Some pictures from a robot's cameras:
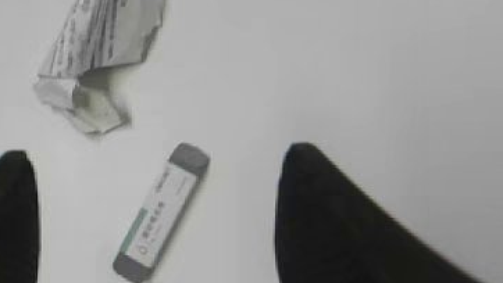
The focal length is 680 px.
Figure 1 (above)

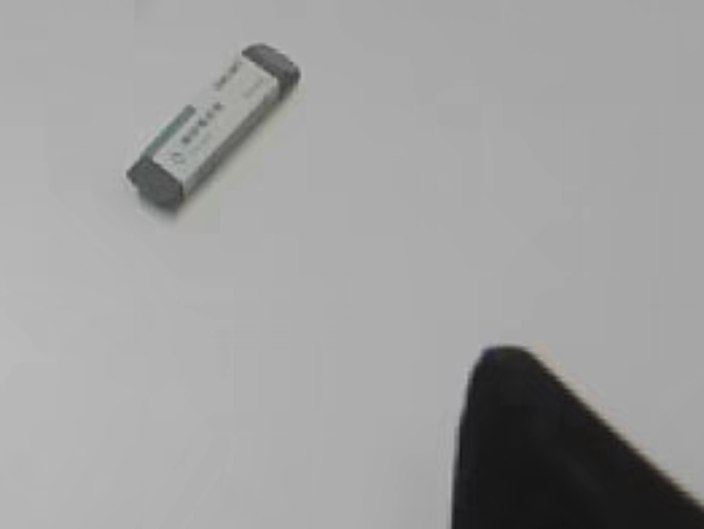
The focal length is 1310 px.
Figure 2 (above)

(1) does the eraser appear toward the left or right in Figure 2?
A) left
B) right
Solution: A
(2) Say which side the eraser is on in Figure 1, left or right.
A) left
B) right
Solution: A
